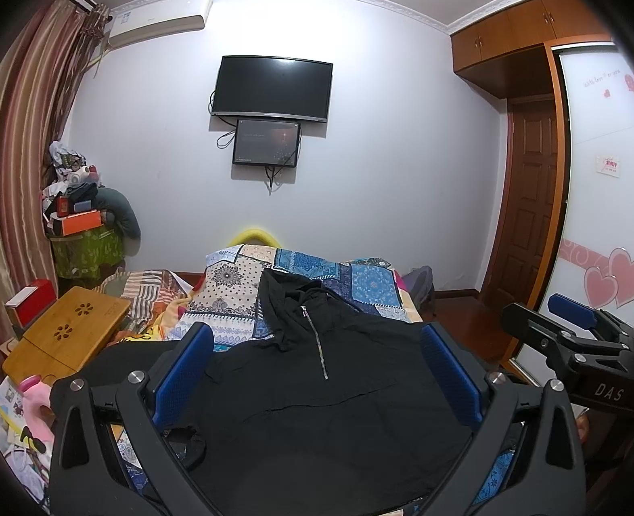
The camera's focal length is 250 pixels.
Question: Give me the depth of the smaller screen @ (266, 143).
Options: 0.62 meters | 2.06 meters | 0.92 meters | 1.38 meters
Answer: 1.38 meters

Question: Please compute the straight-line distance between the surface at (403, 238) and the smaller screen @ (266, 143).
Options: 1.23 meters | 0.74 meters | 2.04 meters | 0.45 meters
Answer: 1.23 meters

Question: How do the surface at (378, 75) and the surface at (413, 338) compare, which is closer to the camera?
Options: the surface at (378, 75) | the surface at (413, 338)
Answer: the surface at (413, 338)

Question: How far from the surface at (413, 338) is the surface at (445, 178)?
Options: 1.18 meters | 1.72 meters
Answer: 1.72 meters

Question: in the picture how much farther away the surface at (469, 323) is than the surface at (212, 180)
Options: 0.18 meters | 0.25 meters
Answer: 0.25 meters

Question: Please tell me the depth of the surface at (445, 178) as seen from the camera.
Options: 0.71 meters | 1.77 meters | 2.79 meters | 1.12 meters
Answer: 1.77 meters

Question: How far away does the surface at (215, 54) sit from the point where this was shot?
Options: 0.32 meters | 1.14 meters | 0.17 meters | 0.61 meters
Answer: 1.14 meters

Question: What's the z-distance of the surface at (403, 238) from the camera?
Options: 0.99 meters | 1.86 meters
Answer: 1.86 meters

